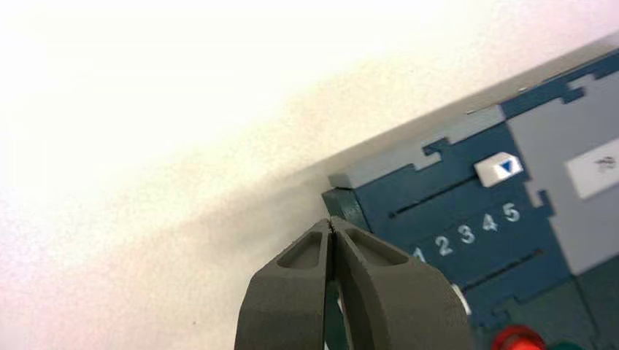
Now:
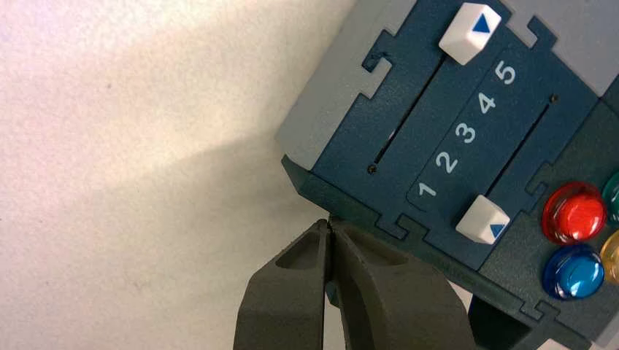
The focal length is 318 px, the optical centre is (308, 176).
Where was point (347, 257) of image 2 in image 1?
on the gripper
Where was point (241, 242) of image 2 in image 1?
out of view
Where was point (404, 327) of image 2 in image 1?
on the gripper
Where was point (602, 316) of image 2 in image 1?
out of view
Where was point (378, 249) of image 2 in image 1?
on the gripper
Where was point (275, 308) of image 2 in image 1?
on the gripper
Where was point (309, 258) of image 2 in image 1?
on the gripper
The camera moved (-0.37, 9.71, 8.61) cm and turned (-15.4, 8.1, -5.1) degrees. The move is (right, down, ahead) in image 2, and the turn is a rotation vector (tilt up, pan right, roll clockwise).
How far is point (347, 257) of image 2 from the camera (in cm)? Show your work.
Match in image 1: it moves with the camera, so can't triangulate
Depth: about 10.5 cm
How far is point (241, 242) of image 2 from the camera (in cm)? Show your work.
Match in image 1: out of view, so can't triangulate
Depth: about 21.9 cm
